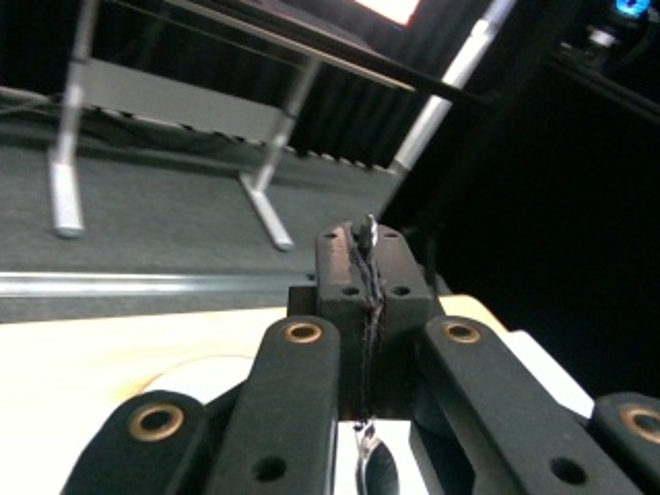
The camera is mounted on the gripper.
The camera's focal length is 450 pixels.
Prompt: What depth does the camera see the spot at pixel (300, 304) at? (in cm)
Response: 9.2 cm

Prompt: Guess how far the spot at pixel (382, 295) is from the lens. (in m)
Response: 0.081 m

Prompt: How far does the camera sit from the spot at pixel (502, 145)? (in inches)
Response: 59.8 in

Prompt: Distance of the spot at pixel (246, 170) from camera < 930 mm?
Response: No

